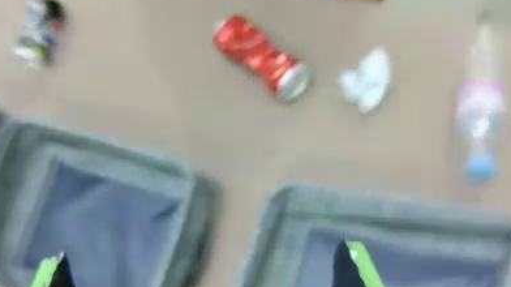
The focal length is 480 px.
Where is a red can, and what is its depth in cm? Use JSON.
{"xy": [239, 38], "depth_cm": 57.6}
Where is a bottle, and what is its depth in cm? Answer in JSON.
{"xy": [480, 114], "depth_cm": 43.5}
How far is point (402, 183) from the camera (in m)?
0.483
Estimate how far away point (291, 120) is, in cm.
56.1
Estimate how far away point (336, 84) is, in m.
0.558
